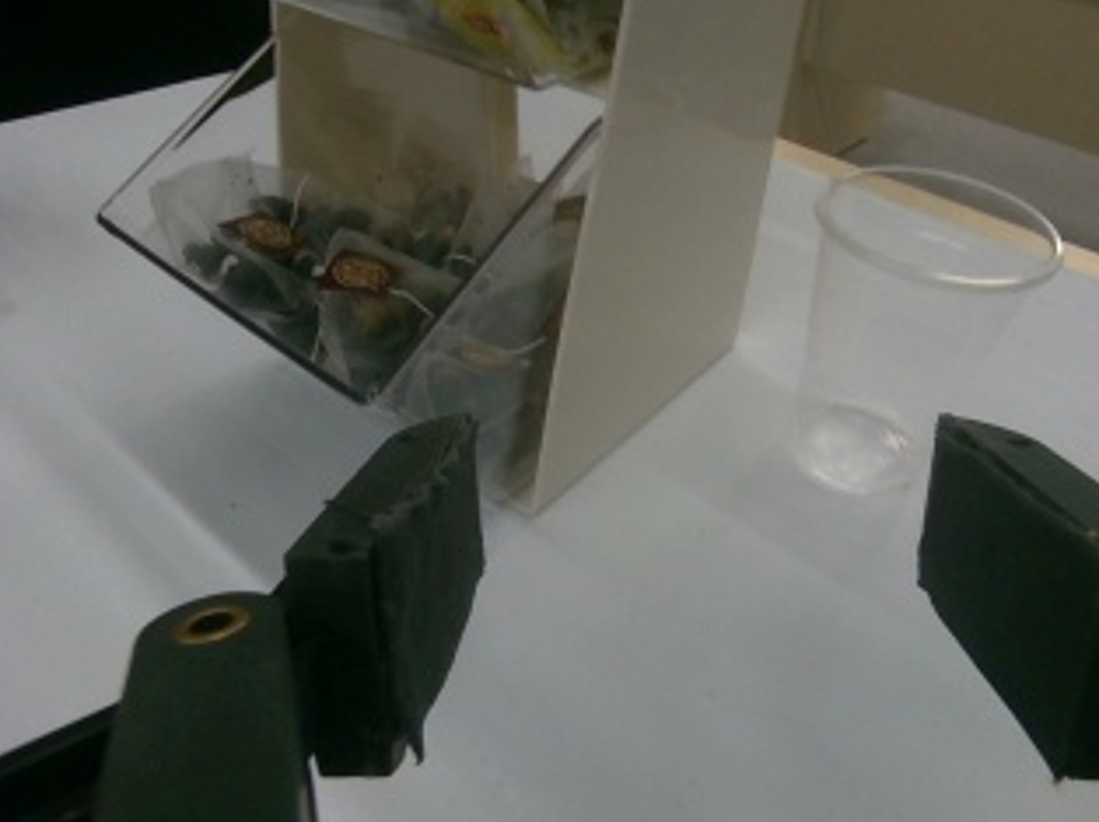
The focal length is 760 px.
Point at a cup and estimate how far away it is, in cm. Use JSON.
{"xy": [939, 246], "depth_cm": 24.7}
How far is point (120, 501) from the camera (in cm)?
23.9
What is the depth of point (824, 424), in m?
0.254
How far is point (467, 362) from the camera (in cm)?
21.0
